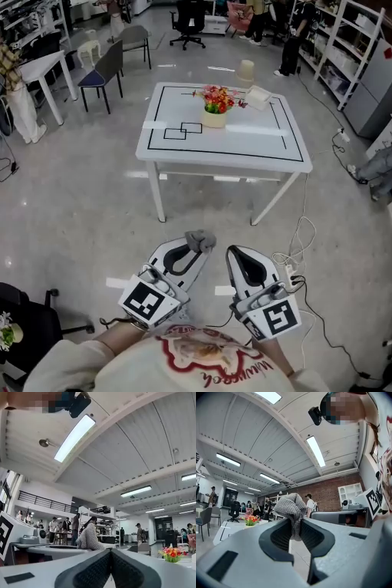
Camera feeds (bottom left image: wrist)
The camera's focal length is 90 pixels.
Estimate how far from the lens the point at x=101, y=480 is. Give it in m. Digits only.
3.29
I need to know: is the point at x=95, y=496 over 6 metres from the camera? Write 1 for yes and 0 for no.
0
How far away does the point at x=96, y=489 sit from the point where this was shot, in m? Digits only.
3.89
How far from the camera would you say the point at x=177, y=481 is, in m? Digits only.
2.61
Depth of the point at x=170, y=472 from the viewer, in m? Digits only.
2.03
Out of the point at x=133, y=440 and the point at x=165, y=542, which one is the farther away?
point at x=165, y=542
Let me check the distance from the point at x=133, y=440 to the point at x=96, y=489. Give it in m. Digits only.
2.54
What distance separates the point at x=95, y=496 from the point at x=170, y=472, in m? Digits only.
3.30
